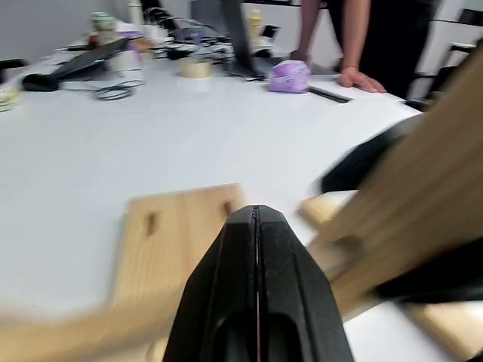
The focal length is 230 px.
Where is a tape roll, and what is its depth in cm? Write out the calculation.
Pixel: (201, 67)
Endpoints: (179, 68), (211, 68)
Apparent size = 211 - 179 = 32 px
Physical size: about 10.9 cm
Distance from the camera = focal length * physical size / apparent size = 230 * 10.9 / 32 = 78.3 cm
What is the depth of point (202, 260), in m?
0.068
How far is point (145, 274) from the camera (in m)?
0.203
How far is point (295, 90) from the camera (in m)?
0.723
